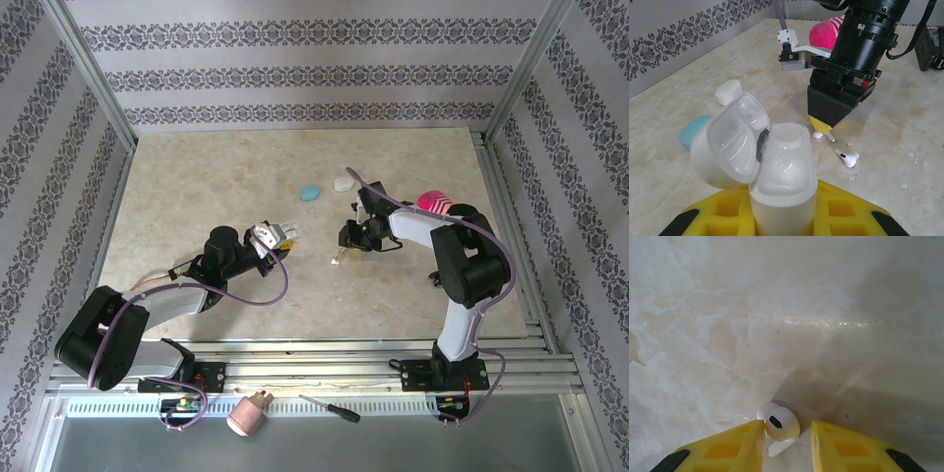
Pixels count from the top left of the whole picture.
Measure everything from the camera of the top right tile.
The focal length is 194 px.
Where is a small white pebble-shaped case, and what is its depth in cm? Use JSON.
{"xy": [729, 92], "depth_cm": 36.0}
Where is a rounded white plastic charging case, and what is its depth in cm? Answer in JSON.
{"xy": [785, 167], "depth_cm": 6.8}
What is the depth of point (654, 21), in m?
0.450
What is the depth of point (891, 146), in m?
0.251
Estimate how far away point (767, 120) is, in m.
0.096
